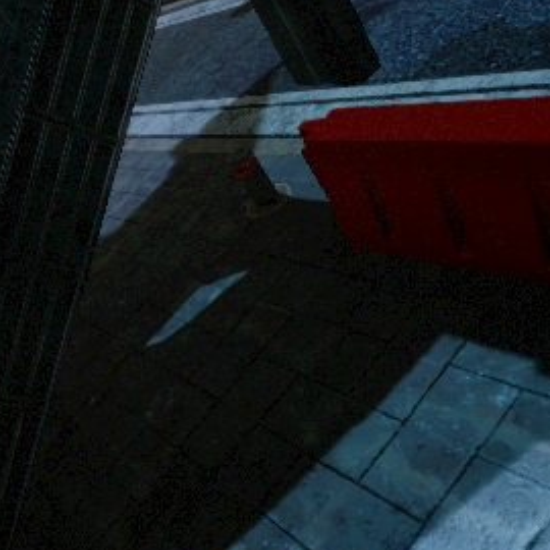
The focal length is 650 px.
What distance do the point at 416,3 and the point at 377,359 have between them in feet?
16.9

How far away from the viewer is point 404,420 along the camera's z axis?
3.57 m

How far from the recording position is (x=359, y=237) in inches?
184

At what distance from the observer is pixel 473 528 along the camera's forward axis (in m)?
2.99

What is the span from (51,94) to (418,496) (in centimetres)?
264

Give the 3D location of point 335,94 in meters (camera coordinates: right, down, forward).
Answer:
(0.57, -1.87, 6.99)

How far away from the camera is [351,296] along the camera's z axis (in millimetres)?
4484

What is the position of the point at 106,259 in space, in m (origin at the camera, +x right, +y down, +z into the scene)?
(-1.83, -0.16, 6.80)

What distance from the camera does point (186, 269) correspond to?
5.81 meters

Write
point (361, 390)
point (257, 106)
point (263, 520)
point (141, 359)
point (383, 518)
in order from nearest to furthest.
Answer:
point (383, 518), point (263, 520), point (361, 390), point (141, 359), point (257, 106)

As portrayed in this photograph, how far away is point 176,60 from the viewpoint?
443 inches

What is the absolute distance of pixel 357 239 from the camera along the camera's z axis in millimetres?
4712

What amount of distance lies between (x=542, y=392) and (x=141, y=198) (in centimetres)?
525

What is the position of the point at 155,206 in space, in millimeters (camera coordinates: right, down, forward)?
(-1357, -757, 7136)

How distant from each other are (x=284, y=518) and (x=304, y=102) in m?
4.92

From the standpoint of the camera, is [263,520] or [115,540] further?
[115,540]

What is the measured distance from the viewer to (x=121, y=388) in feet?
16.4

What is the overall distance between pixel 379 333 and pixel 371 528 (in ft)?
4.15

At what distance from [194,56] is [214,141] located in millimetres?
3824

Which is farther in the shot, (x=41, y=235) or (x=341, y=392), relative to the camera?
(x=341, y=392)

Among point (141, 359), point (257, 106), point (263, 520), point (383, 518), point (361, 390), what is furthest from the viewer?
point (257, 106)

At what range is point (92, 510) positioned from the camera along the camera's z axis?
4.15 meters

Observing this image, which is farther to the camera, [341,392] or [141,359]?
[141,359]
